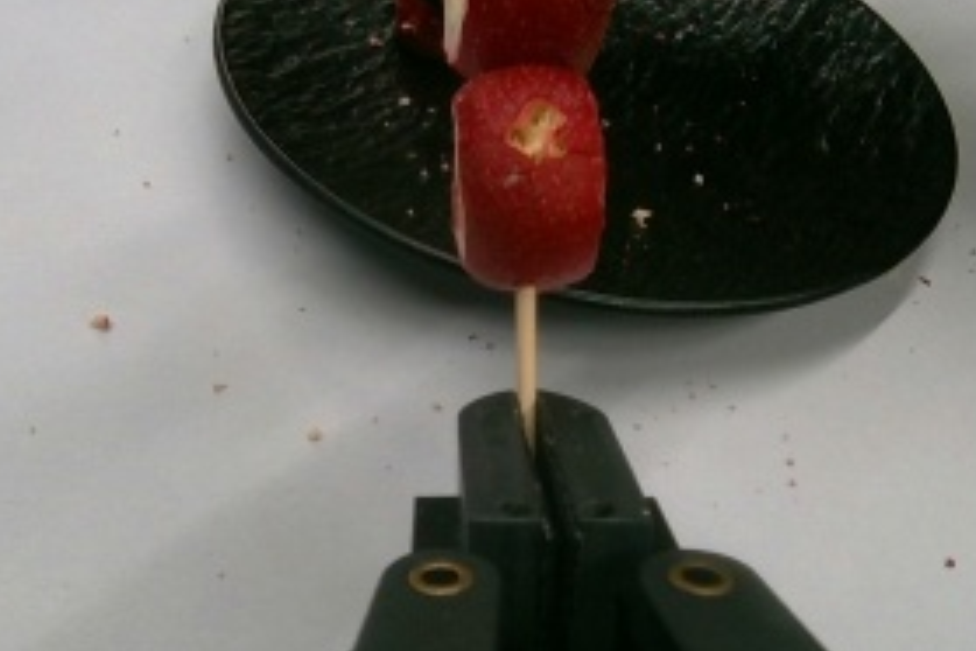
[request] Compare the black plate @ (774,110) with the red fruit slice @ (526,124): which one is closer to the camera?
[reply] Looks like the red fruit slice.
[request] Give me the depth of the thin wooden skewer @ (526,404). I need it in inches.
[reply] 4.0 inches from the camera.
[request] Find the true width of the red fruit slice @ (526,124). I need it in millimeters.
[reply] About 18 millimeters, judging by the image.
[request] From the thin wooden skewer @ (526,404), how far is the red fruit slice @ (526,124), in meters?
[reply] Somewhere around 0.035 meters.
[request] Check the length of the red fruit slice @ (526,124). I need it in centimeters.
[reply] My estimate is 2.6 centimeters.
